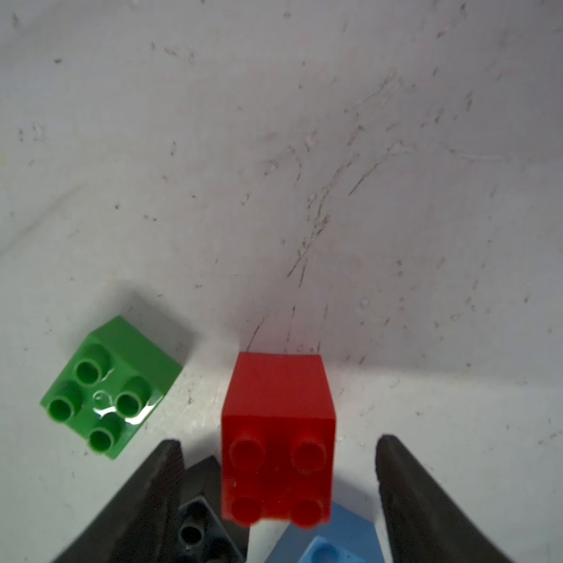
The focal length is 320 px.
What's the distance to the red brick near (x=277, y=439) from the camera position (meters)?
0.087 m.
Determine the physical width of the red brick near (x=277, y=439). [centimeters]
3.1 cm.
